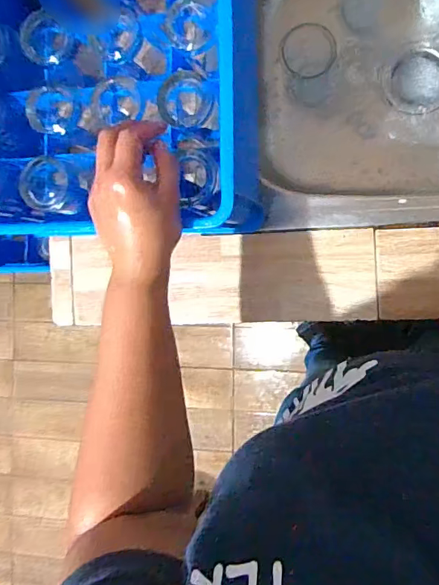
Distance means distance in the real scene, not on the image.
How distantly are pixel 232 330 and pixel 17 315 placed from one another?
88.6 centimetres

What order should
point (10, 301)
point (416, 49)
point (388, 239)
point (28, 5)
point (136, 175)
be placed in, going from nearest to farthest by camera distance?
1. point (136, 175)
2. point (388, 239)
3. point (28, 5)
4. point (416, 49)
5. point (10, 301)

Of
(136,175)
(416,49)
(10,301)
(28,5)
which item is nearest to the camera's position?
(136,175)

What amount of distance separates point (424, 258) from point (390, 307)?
7.1cm

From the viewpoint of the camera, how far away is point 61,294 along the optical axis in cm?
66.3

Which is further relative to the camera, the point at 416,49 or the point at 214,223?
the point at 416,49

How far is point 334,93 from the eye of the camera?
0.649 meters

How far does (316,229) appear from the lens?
0.522 meters

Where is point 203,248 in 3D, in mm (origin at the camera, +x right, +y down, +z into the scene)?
(-15, -60, 573)

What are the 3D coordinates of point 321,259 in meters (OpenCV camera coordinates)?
(0.127, -0.043, 0.523)

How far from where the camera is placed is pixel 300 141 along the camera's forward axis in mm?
649

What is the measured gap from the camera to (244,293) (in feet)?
1.881

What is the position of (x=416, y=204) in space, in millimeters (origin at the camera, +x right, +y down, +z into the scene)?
(233, -105, 480)

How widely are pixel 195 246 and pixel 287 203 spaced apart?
0.128 m

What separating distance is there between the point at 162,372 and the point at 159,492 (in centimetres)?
9.8

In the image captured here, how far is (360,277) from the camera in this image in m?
0.511

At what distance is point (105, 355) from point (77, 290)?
26.7cm

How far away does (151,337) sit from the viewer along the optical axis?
1.363 feet

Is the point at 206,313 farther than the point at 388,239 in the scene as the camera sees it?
Yes

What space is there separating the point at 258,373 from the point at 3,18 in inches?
46.64

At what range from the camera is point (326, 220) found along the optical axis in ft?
1.704

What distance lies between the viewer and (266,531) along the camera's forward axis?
23.1 cm
